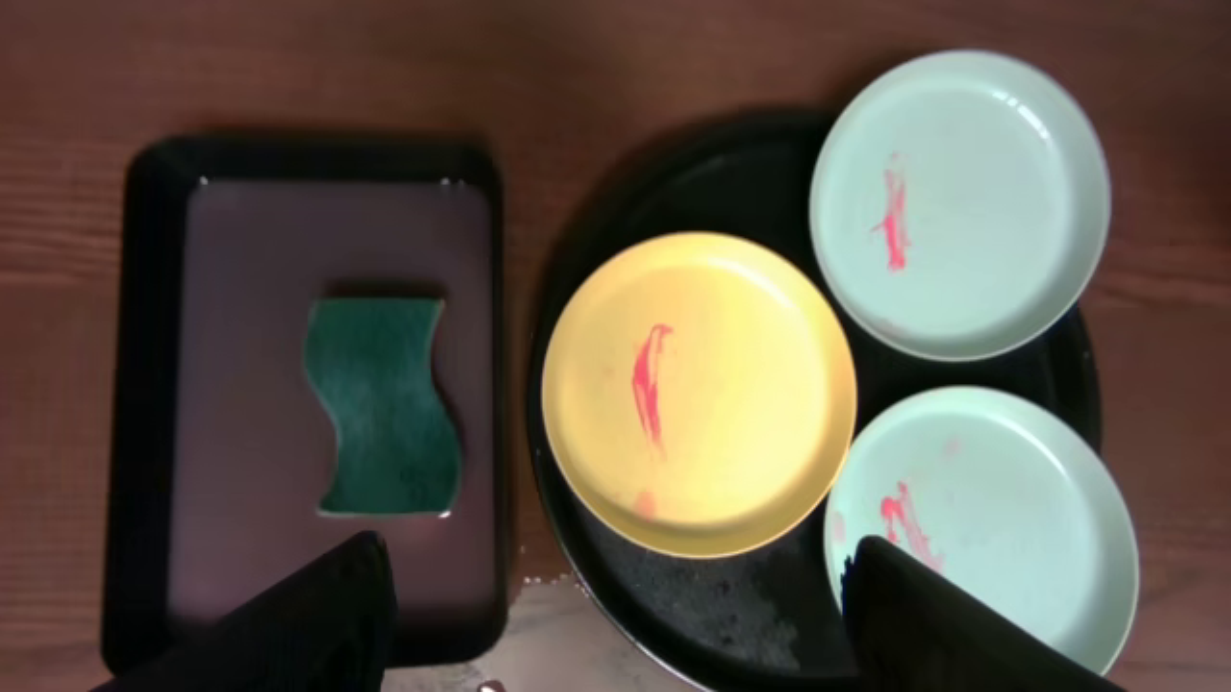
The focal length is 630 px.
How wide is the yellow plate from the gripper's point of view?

I'd estimate 18.4 centimetres.

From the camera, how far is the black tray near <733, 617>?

I'd say 36.8 centimetres.

